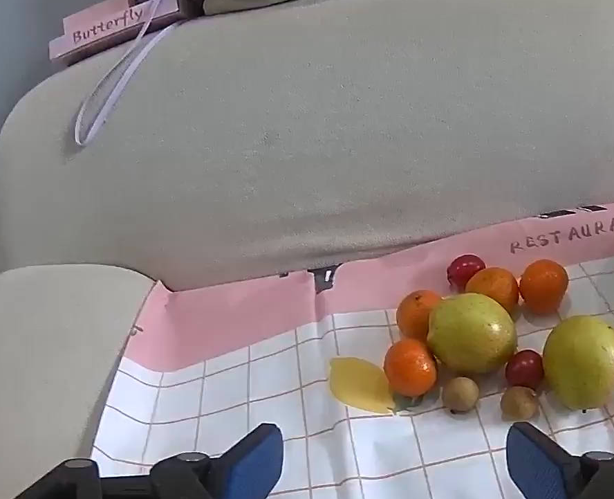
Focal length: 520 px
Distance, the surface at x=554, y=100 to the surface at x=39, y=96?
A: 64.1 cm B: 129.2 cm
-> A: 64.1 cm
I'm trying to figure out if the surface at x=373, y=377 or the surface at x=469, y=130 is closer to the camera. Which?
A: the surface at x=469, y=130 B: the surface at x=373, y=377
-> B: the surface at x=373, y=377
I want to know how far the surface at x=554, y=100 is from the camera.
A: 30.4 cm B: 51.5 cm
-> B: 51.5 cm
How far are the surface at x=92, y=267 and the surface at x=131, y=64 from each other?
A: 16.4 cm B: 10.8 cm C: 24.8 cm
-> C: 24.8 cm
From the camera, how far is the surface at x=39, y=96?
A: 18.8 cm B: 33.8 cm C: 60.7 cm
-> C: 60.7 cm
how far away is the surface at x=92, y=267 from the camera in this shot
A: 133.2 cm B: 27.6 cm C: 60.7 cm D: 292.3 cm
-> C: 60.7 cm
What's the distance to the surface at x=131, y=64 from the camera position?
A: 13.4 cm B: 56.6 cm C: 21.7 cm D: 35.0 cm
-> B: 56.6 cm
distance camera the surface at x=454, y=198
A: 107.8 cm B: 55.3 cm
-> B: 55.3 cm
